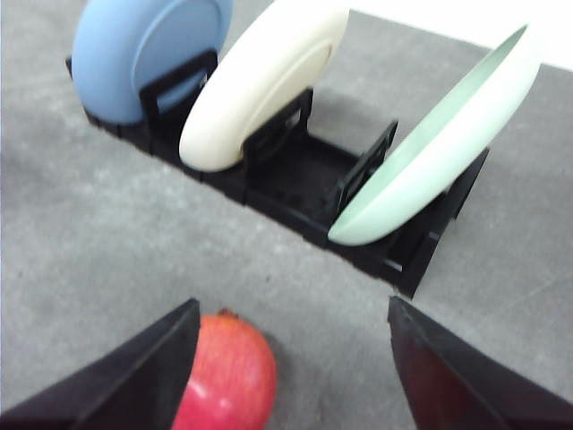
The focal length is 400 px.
What is the depth value of the pomegranate? Use centimetres. Return JSON. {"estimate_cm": 21.6}
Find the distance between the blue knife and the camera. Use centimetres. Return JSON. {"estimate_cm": null}
Please tell me the depth of the point at (x=519, y=302) as seen from the camera. Use centimetres. Return JSON. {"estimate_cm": 33.2}
